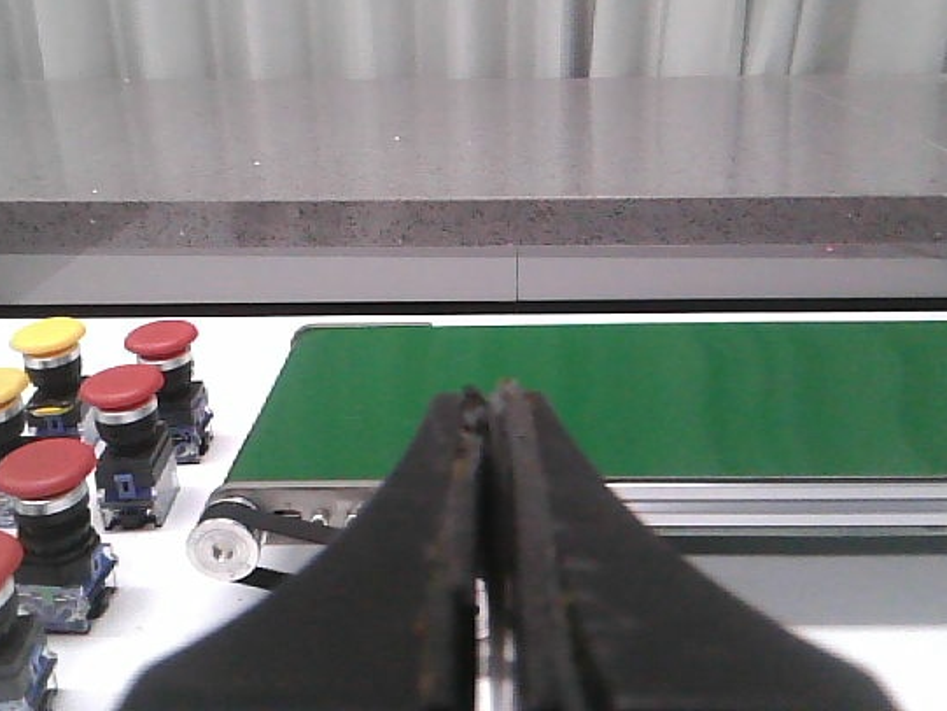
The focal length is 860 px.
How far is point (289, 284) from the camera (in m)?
0.678
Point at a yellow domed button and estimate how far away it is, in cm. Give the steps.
Position in the image: (51, 335)
Edge pixels: (13, 337), (81, 337)
Apparent span = 81 - 13 = 68 px
Real span ≈ 3.6 cm
Distance from the camera = focal length × real span / apparent span = 860 × 3.6 / 68 = 45.5 cm
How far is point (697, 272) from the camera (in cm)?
67.2
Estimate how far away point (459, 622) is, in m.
0.066
